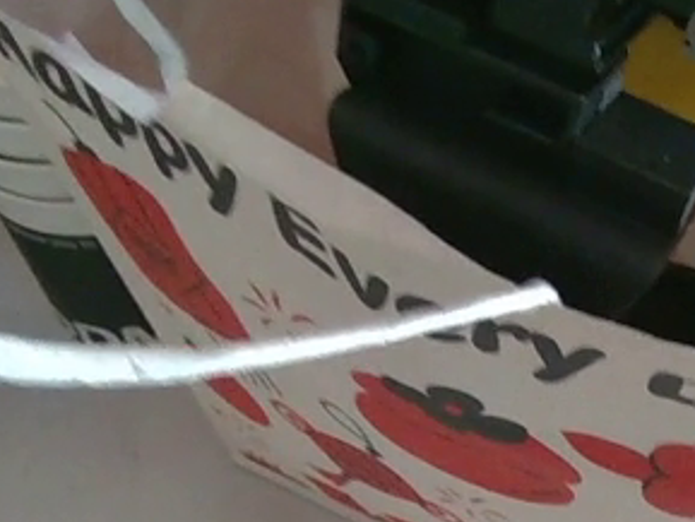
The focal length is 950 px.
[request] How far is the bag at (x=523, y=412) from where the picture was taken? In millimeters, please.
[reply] Depth: 202 millimeters.
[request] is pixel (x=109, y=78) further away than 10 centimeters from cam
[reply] Yes
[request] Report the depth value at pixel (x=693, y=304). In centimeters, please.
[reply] About 30.3 centimeters from the camera.
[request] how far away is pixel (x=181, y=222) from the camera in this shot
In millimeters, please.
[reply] About 220 millimeters from the camera.
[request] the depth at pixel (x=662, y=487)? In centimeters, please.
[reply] 19.6 centimeters or so.
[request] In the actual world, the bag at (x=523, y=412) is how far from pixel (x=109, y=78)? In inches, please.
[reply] They're about 4.2 inches apart.
